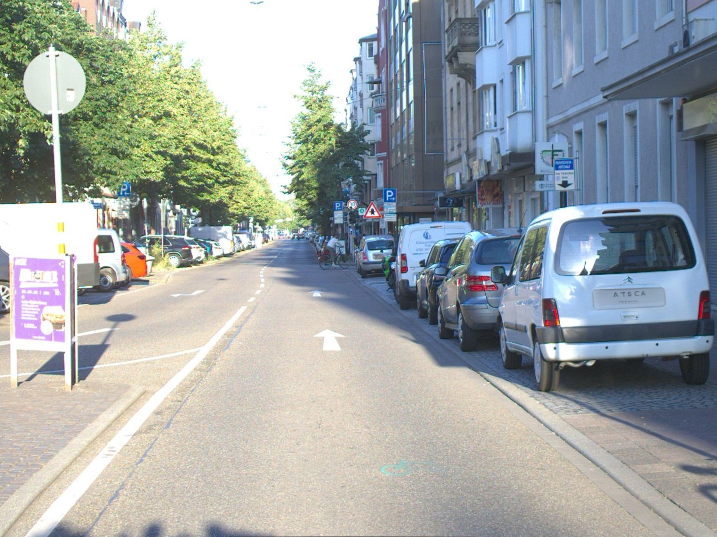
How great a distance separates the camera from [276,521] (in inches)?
332

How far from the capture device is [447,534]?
8065mm

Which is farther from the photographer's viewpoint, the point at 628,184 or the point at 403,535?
the point at 628,184

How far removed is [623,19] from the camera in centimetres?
3277

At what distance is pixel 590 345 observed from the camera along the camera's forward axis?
14.4 metres

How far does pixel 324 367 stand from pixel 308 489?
9.07 m

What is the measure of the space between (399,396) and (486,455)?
160 inches

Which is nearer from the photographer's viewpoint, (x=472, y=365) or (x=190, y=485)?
(x=190, y=485)

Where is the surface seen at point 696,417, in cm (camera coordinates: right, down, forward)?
(282, 123, 1285)

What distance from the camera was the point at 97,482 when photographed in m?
9.53

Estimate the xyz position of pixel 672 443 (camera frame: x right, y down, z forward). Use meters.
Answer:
(2.32, 1.28, 11.37)

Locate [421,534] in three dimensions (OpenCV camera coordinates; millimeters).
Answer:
(330, 1396, 8097)

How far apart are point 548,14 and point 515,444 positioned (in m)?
31.6

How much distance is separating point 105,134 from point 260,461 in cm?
4143

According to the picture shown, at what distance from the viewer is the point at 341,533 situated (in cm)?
804

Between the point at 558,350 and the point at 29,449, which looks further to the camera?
the point at 558,350

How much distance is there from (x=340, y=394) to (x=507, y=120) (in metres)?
36.4

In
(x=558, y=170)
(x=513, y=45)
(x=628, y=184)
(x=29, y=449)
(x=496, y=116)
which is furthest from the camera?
(x=496, y=116)

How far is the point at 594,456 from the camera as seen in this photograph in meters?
11.0

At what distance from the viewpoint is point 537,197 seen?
45127 mm

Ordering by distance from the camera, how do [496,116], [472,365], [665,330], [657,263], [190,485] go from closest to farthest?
[190,485], [665,330], [657,263], [472,365], [496,116]

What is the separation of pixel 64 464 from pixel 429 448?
282cm

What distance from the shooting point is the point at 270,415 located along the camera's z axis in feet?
44.1
